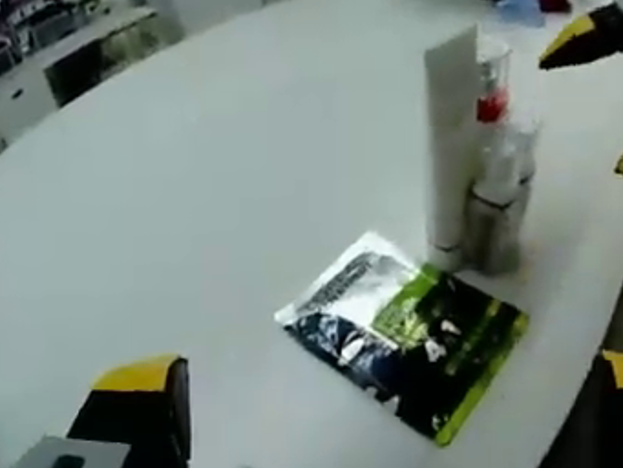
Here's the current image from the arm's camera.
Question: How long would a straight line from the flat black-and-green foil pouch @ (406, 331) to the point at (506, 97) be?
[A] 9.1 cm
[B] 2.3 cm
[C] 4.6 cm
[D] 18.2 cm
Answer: D

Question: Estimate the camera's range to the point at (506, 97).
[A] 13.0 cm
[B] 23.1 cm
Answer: B

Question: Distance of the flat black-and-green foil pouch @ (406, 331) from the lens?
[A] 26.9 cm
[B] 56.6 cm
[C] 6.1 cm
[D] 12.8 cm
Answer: A

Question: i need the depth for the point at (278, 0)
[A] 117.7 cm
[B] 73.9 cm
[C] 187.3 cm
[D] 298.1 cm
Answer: D

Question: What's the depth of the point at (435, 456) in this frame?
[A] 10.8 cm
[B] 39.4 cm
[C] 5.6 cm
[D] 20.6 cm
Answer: D

